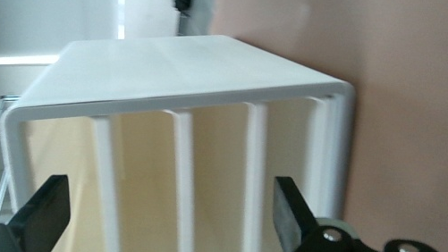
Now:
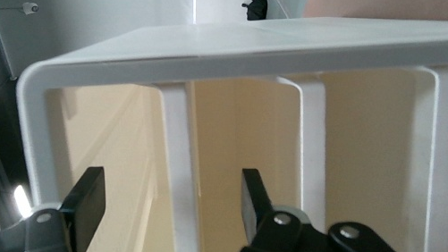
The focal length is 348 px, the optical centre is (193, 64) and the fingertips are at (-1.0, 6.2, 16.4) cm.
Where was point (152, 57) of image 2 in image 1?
[87, 102]
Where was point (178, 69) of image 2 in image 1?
[103, 107]
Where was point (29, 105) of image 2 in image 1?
[8, 133]
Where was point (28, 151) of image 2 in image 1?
[8, 169]
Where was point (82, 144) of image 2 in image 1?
[37, 150]
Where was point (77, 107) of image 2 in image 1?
[35, 126]
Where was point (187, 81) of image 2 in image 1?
[109, 114]
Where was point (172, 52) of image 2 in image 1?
[100, 96]
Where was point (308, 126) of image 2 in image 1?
[182, 141]
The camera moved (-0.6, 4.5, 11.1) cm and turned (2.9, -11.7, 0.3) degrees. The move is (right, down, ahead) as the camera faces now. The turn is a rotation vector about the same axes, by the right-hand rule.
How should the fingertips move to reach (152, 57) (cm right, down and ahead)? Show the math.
In image 1: (87, 102)
Lens distortion: small
Corrected for the turn = (87, 102) rotated by (-2.9, 11.7, -0.3) degrees = (161, 118)
Parallax in y = 118 - 57 = 61 px
Pixels from centre = 118 - 64 = 54 px
Depth = (focal length * move down - pixels from centre * move ahead) / parallax = (348 * 4.5 - 54 * 11.1) / 61 = (1566 - 599.4) / 61 = 966.6 / 61 = 15.8 cm
Right of the camera = (x - centre x) * depth / focal length = (152 - 193) * 15.8 / 348 = -1.9 cm
Down from the camera = (y - centre y) * depth / focal length = (57 - 64) * 15.8 / 348 = -0.3 cm
Offset = (right, down, depth) - fingertips = (-1.9, -0.3, 15.8) - (-1.0, 6.2, 16.4) = (-0.9, -6.5, -0.6) cm
Between the fingers? no
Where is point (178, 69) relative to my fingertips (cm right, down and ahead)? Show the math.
In image 1: (103, 107)
Lens distortion: small
Corrected for the turn = (103, 107) rotated by (-2.9, 11.7, -0.3) degrees = (176, 124)
Parallax in y = 124 - 69 = 55 px
Pixels from centre = 124 - 64 = 60 px
Depth = (focal length * move down - pixels from centre * move ahead) / parallax = (348 * 4.5 - 60 * 11.1) / 55 = (1566 - 666) / 55 = 900 / 55 = 16.4 cm
Right of the camera = (x - centre x) * depth / focal length = (178 - 193) * 16.4 / 348 = -0.7 cm
Down from the camera = (y - centre y) * depth / focal length = (69 - 64) * 16.4 / 348 = 0.2 cm
Offset = (right, down, depth) - fingertips = (-0.7, 0.2, 16.4) - (-1.0, 6.2, 16.4) = (0.3, -6.0, 0.0) cm
Between the fingers? no
